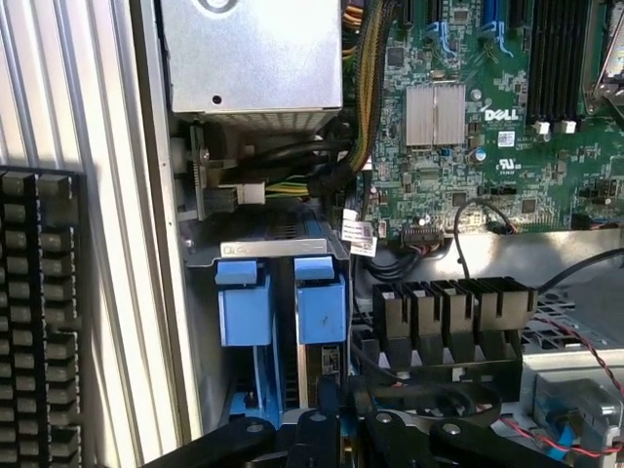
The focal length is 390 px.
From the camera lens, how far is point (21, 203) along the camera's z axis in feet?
0.879

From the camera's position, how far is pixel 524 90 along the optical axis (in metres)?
0.282

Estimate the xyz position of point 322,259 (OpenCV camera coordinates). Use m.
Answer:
(0.005, 0.009, 0.162)

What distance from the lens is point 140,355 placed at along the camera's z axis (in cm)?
33.6

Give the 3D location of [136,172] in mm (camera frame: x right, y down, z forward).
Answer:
(-139, -53, 302)

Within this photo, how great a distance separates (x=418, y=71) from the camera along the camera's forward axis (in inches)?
10.80

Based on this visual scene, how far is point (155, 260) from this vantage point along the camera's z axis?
31.9 cm

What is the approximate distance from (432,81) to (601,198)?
0.541 feet

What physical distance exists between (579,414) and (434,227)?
148mm

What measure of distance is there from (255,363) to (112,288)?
7.39 inches

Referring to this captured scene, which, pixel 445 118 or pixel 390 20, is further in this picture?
pixel 445 118

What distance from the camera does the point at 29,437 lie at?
30.4 cm

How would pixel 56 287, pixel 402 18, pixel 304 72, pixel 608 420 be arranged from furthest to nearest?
1. pixel 56 287
2. pixel 402 18
3. pixel 608 420
4. pixel 304 72

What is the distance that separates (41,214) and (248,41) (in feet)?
0.764

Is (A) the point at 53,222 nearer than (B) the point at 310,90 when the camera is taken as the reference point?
No

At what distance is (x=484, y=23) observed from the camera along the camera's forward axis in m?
0.268

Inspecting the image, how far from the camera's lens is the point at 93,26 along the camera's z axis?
0.914 ft

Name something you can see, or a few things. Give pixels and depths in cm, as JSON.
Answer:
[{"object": "disk", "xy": [322, 360], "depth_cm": 17.7}, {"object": "green motherboard", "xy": [487, 117], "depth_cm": 28.4}, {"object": "small ribbed heat sink", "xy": [436, 111], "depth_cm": 27.3}, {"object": "silver power-supply box", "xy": [254, 54], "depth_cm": 13.4}]
